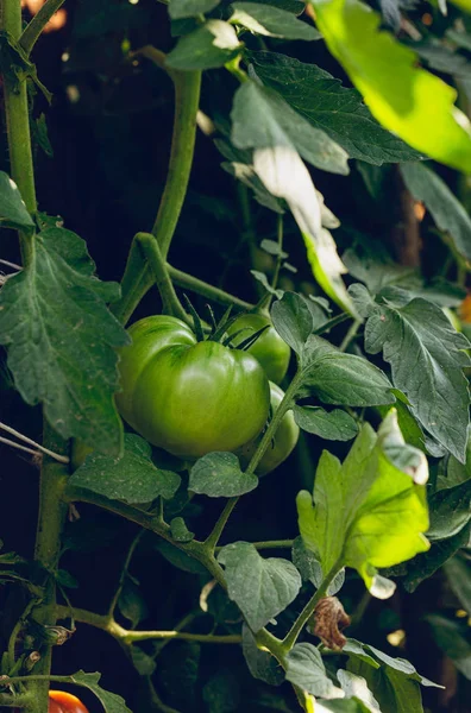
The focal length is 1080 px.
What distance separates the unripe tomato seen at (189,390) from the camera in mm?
Somewhere near 572 mm.

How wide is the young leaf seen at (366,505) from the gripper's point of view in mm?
58 mm wide.

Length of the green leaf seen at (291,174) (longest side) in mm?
About 105 mm.

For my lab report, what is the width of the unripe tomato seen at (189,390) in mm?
About 85 mm.

